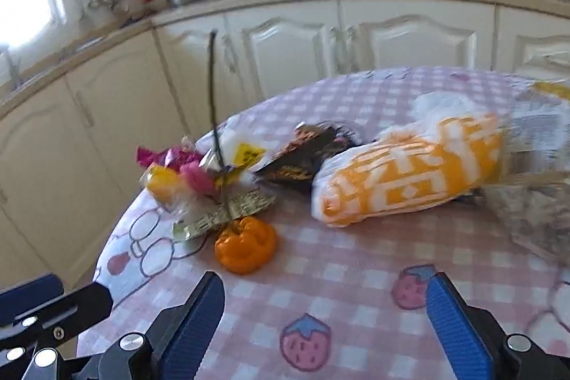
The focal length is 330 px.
The real width of the orange pepper is roughly 4.1 cm.
The z-distance from the camera to the orange pepper is 19.4 cm.
